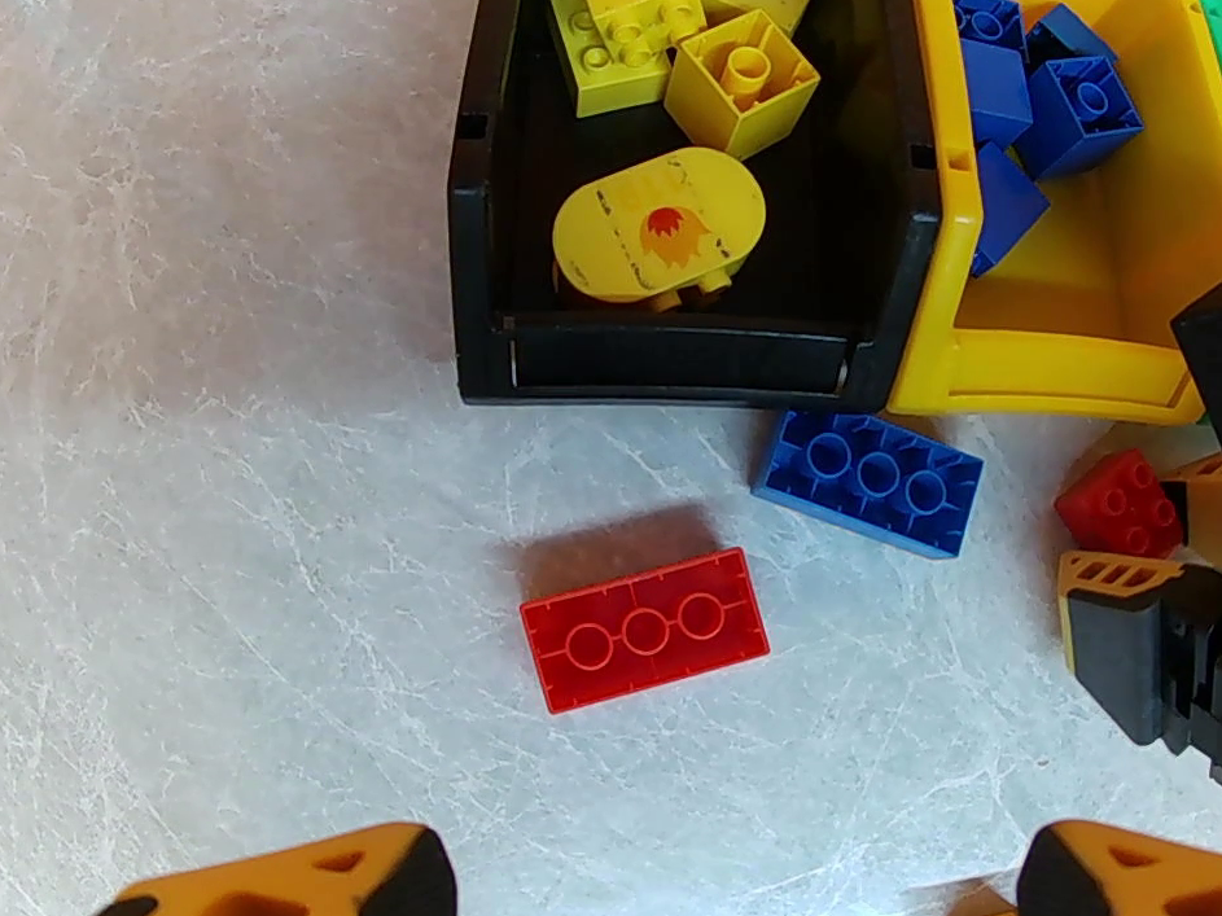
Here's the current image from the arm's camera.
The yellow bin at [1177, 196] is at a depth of 10.4 inches.
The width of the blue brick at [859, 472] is 1.4 inches.
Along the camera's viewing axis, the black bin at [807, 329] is 9.2 inches out.
